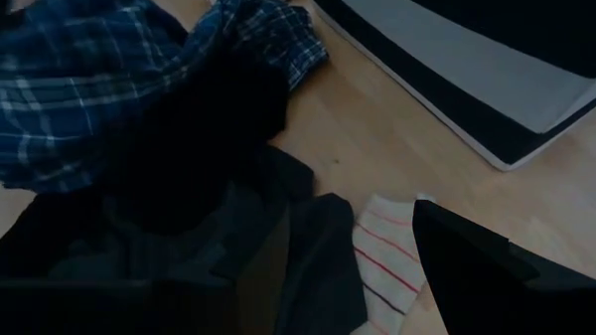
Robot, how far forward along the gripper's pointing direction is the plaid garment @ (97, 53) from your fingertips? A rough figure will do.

Approximately 7 in.

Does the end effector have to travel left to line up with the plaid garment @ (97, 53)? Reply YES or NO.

YES.

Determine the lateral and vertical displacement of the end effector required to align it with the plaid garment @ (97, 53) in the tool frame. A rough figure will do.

7 in to the left, 2 in up.

